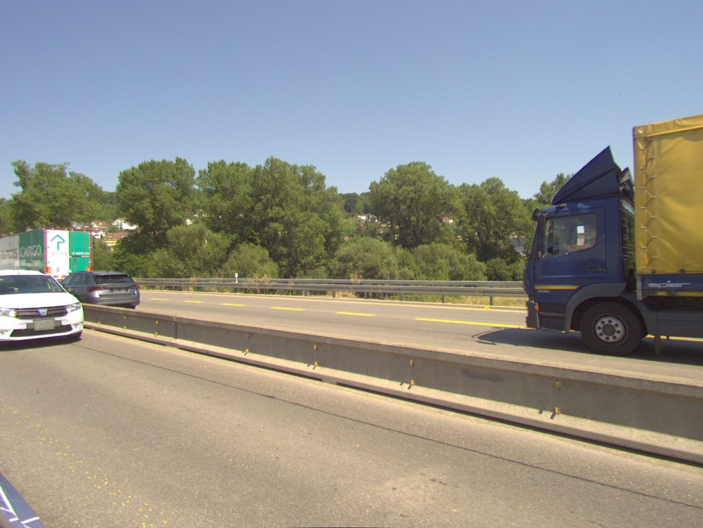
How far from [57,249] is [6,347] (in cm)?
2135

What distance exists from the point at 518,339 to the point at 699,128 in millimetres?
4301

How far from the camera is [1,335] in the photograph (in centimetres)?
984

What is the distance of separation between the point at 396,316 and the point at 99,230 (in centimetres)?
2280

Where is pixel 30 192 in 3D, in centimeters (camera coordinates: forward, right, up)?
(7846, -5846, 1262)

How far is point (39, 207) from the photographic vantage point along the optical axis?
256 ft

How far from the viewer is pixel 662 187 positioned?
820cm

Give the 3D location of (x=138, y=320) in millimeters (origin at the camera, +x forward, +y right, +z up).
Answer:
(9078, -4451, -1150)

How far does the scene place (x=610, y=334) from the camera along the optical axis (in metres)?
7.23

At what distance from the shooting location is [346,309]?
15081mm

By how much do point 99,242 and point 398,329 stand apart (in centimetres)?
2469

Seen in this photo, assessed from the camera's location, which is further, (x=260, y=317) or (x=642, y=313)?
(x=260, y=317)

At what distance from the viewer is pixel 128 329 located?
31.0 feet

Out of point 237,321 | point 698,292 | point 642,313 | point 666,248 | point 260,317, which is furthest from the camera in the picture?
point 260,317

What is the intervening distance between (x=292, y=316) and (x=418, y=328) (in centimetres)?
436

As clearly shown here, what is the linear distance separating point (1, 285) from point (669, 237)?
14.2 meters

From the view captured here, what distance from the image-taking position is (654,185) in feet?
23.0

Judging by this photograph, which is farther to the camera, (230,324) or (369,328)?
(230,324)

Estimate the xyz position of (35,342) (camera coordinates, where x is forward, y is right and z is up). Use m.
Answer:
(8.62, -6.31, -1.53)

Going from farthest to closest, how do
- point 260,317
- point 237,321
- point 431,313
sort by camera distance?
point 431,313 > point 260,317 > point 237,321

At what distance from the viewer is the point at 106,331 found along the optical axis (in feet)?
32.8

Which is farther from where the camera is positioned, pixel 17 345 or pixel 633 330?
pixel 17 345

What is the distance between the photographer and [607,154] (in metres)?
7.28
